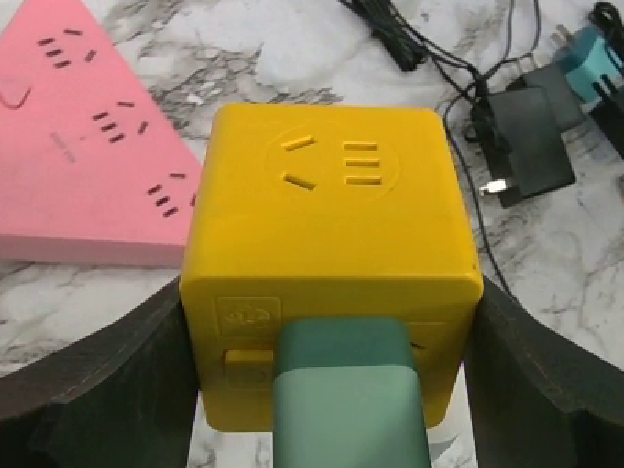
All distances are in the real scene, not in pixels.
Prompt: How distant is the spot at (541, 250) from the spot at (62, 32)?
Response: It comes to 12.6 in.

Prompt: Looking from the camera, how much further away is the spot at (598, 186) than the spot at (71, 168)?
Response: 7.2 in behind.

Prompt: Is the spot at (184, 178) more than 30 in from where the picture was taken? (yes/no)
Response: no

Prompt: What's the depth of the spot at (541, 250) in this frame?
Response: The depth is 16.4 in.

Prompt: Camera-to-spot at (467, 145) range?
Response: About 16.3 in from the camera.

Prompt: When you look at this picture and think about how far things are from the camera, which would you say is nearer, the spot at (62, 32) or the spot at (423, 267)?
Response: The spot at (423, 267) is in front.

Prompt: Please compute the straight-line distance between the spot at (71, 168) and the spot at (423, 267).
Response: It comes to 8.0 in.

